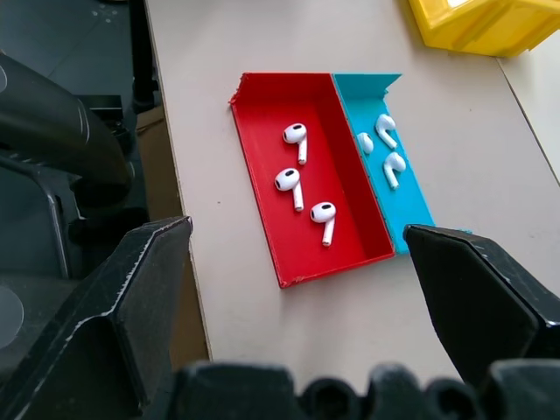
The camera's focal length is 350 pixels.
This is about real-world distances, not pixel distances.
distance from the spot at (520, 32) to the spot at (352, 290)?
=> 35 cm
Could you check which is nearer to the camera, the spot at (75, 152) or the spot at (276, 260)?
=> the spot at (276, 260)
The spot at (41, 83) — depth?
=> 39 cm
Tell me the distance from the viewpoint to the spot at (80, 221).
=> 83 cm
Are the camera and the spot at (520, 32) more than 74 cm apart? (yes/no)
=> no
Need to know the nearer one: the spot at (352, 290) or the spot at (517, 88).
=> the spot at (352, 290)
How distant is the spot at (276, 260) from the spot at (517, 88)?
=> 37 cm
